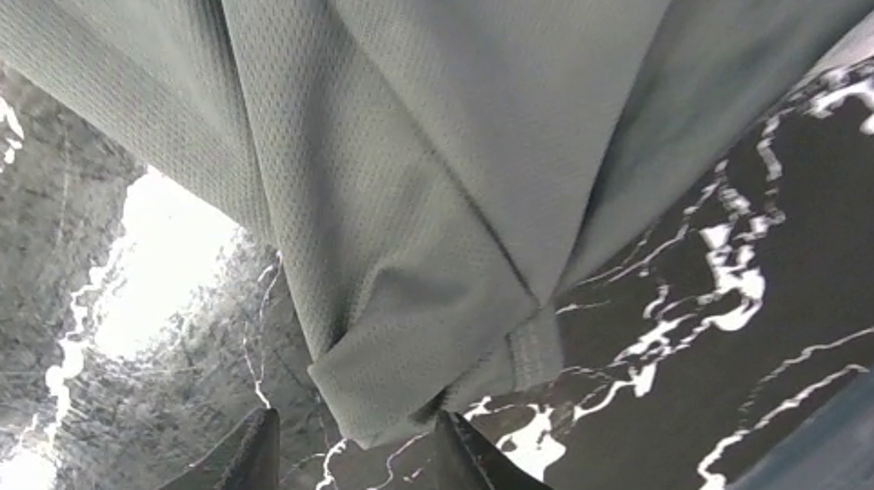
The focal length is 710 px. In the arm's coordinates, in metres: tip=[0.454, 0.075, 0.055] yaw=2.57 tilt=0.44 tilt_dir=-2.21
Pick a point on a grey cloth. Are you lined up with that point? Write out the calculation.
Grey cloth: at (442, 89)
Going straight down, the gripper lands at: (353, 387)
Gap right in the picture ≈ 0.020 m
Gap up in the picture ≈ 0.064 m
Picture right, in the arm's axes = (cos(yaw), sin(yaw)) = (cos(2.57), sin(2.57)) = (-0.841, 0.541)
Picture up, in the arm's axes = (-sin(yaw), cos(yaw)) = (-0.541, -0.841)
Move = gap right × picture right + gap up × picture up = 0.020 × (-0.841, 0.541) + 0.064 × (-0.541, -0.841) = (-0.051, -0.043) m
New position = tip + move = (0.454, 0.075) + (-0.051, -0.043) = (0.403, 0.032) m
Length of the move = √((-0.051)² + (-0.043)²) = 0.067 m
Lined up (within 0.02 m)? 0.067 ≥ 0.02, so no
